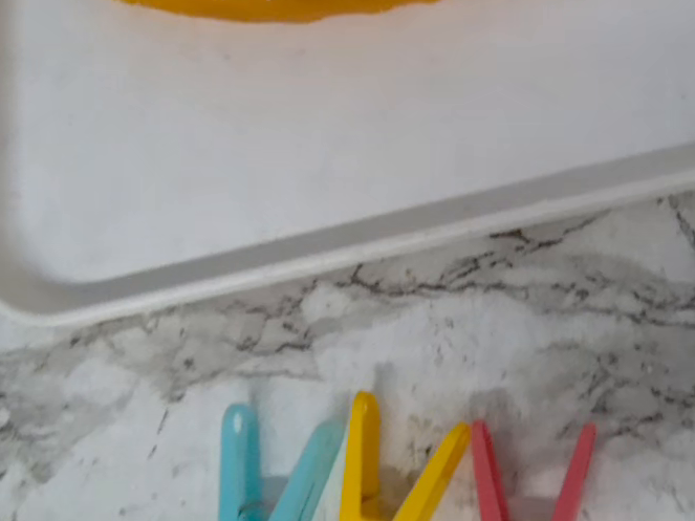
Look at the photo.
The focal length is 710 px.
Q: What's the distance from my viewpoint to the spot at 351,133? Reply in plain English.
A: The range from the camera to the spot at 351,133 is 207 millimeters.
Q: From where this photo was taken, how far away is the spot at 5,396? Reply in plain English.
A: Measured from the camera, the spot at 5,396 is 233 millimeters away.
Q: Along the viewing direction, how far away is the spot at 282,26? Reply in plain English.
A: The spot at 282,26 is at a depth of 226 millimeters.
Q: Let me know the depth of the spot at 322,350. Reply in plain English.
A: The distance between the lens and the spot at 322,350 is 196 millimeters.
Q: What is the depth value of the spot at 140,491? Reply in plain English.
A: From the lens, the spot at 140,491 is about 207 millimeters away.
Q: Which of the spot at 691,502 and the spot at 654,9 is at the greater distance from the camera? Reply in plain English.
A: Comparing the spot at 654,9 and the spot at 691,502, the more distant object is the spot at 654,9.
